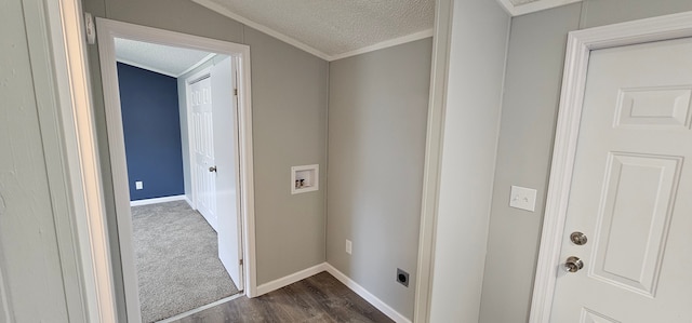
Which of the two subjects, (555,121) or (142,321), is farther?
(142,321)

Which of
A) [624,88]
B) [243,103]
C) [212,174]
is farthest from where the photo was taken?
[212,174]

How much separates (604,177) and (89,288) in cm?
185

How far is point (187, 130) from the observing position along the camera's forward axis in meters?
4.43

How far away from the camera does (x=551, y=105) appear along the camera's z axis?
1359 mm

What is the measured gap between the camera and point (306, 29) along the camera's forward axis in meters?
2.01

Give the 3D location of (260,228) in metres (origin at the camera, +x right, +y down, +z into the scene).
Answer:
(-0.71, 0.56, 2.29)

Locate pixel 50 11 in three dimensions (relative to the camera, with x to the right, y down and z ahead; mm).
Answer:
(-481, -245, 451)

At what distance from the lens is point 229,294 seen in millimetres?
2348

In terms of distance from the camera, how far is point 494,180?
159 cm

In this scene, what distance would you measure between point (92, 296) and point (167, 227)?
149 inches

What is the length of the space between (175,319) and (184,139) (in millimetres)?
3385

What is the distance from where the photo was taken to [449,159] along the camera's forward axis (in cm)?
126

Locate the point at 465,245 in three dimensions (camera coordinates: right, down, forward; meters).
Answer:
(0.64, 0.45, 1.49)

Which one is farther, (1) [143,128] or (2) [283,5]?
(1) [143,128]

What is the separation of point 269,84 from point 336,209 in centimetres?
123

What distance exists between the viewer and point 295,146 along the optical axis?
2387mm

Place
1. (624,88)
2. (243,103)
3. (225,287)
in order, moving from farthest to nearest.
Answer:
1. (225,287)
2. (243,103)
3. (624,88)

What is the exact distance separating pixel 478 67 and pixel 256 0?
136 cm

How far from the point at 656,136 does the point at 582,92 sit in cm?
32

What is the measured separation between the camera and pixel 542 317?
4.82ft

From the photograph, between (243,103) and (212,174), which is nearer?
(243,103)

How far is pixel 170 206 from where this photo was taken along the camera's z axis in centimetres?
458
